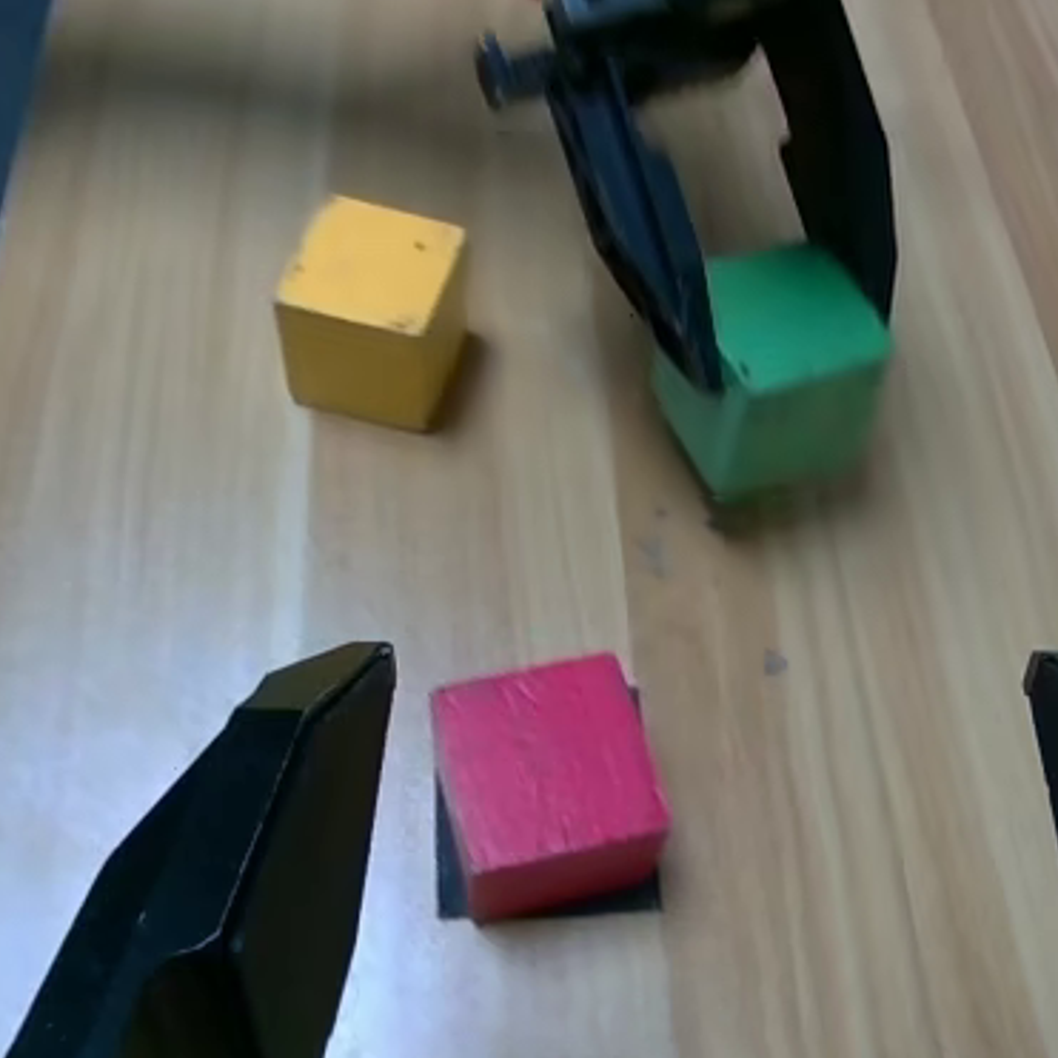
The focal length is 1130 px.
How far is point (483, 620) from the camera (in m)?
0.280
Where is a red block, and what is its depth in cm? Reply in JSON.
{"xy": [546, 779], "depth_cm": 22.4}
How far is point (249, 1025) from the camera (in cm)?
8.4
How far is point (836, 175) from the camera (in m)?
0.268
